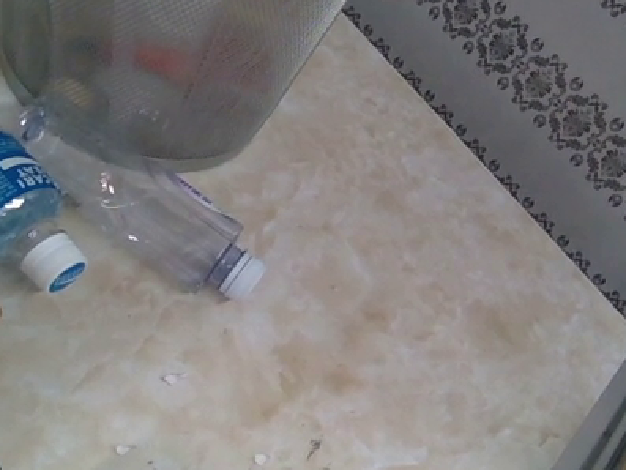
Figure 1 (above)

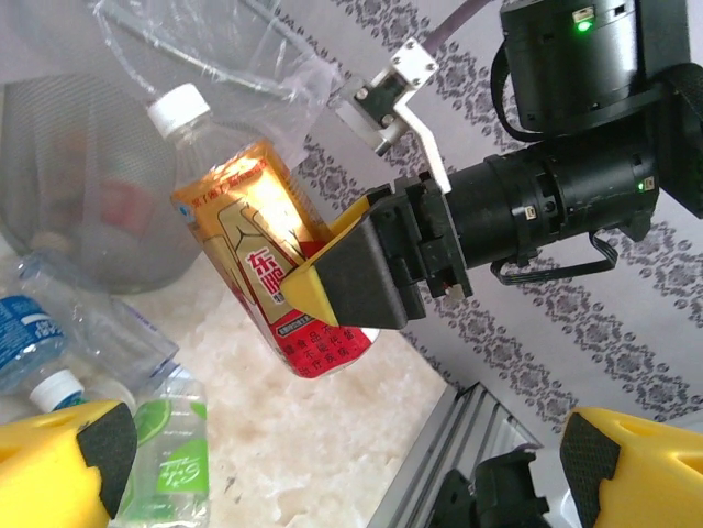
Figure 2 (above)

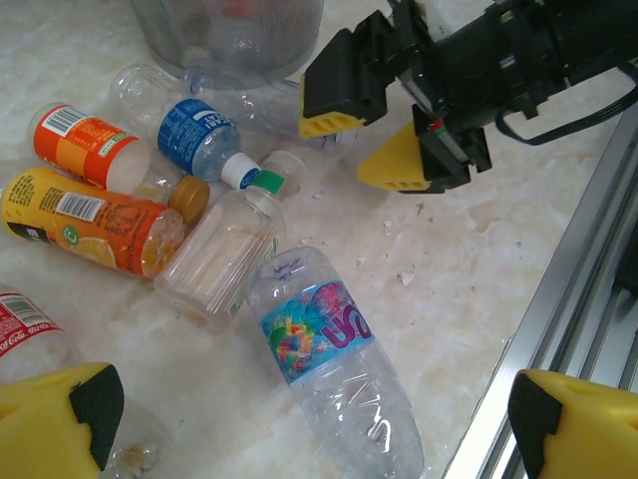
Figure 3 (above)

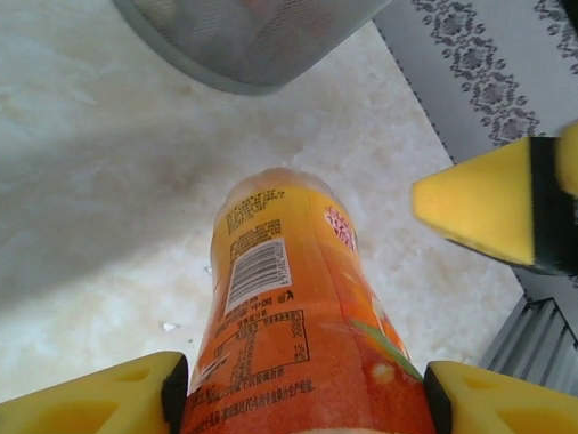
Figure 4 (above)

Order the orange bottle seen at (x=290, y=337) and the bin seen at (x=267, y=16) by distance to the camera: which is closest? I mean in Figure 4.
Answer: the orange bottle
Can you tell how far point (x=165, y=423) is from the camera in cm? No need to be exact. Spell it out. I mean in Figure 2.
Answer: thirty-four centimetres
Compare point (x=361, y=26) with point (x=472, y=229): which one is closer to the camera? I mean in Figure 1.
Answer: point (x=472, y=229)
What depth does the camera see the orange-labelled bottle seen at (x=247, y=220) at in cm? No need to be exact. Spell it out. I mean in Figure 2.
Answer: twenty-three centimetres
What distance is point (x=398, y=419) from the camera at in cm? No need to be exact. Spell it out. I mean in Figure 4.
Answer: eight centimetres
